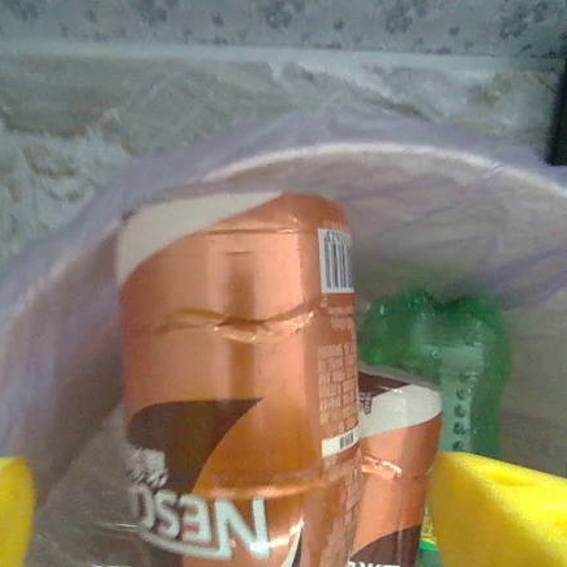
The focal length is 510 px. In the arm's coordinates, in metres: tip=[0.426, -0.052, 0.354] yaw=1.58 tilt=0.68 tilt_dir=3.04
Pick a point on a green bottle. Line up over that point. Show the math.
Green bottle: at (454, 344)
Going straight down, the gripper lands at: (193, 428)
Offset right in the image ~ 0.097 m
Offset up in the image ~ 0.038 m
Image right, in the arm's axes = (cos(yaw), sin(yaw)) = (cos(1.58), sin(1.58)) = (-0.009, 1.000)
Image up, in the arm's axes = (-sin(yaw), cos(yaw)) = (-1.000, -0.009)
Move = offset right * image right + offset up * image up = 0.097 * (-0.009, 1.000) + 0.038 * (-1.000, -0.009) = (-0.039, 0.097) m
New position = tip + move = (0.426, -0.052) + (-0.039, 0.097) = (0.387, 0.045) m
Distance to move = sqrt((-0.039)**2 + 0.097**2) = 0.105 m
Already lined up (within 0.02 m)? 0.105 >= 0.02, so no
